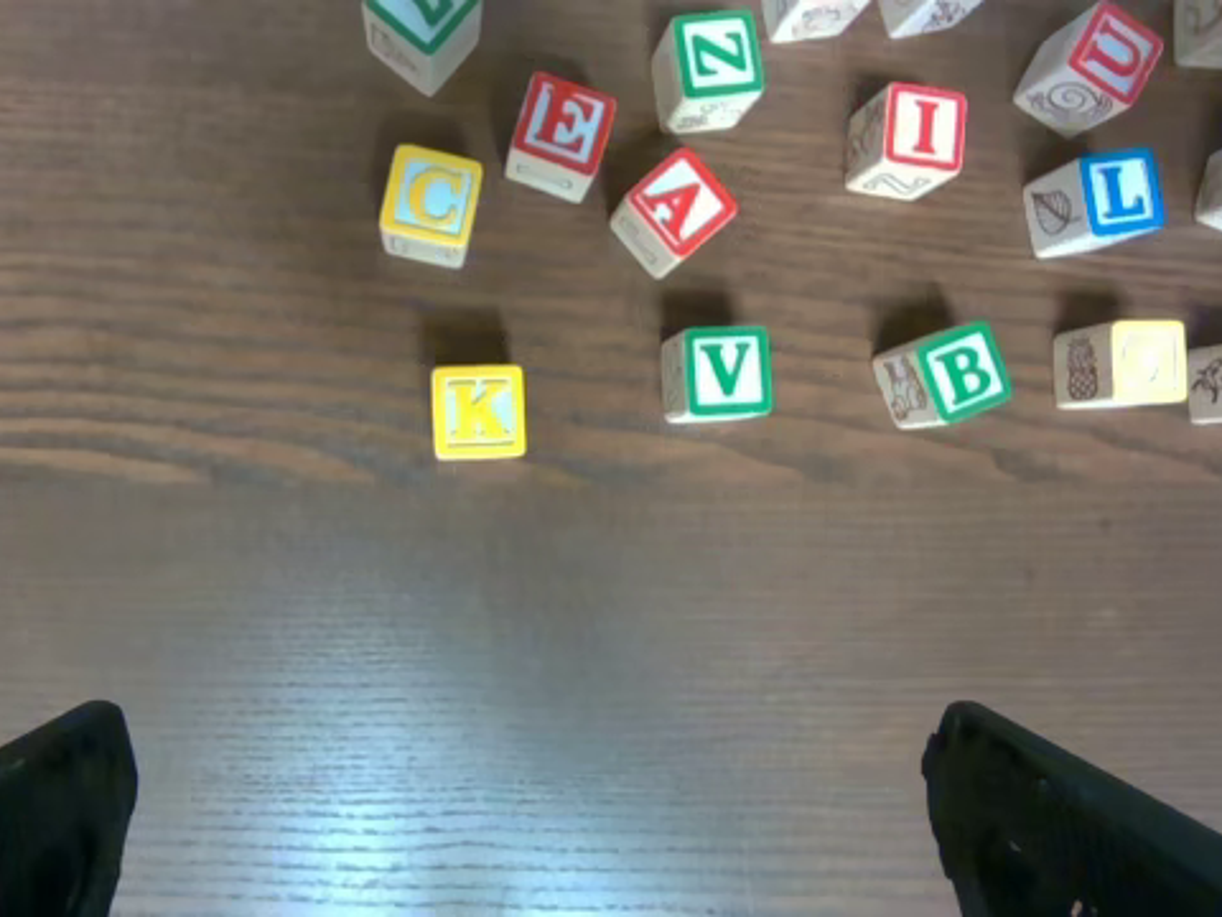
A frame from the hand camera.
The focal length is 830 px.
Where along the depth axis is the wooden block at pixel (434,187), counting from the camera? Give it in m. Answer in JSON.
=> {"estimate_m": 0.274}
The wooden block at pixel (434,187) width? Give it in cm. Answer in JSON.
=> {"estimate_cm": 3.0}
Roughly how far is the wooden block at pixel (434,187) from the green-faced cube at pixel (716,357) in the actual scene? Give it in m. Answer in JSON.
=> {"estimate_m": 0.111}
